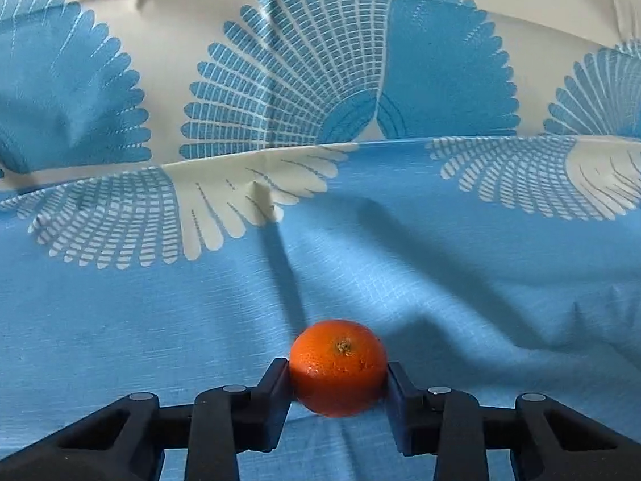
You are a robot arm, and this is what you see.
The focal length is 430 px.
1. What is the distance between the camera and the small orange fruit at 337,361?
125 mm
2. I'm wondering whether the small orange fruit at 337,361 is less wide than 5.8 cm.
yes
